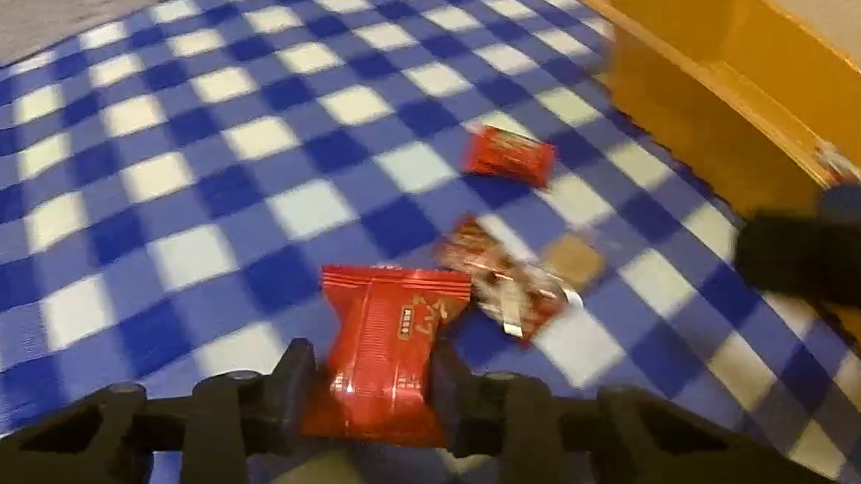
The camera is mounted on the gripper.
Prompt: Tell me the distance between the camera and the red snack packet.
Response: approx. 15 centimeters

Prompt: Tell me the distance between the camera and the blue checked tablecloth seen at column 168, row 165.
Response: approx. 25 centimeters

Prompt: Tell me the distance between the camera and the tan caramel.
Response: approx. 21 centimeters

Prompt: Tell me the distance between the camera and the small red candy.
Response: approx. 24 centimeters

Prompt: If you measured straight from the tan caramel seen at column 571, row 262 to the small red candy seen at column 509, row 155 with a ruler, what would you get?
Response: approx. 6 centimeters

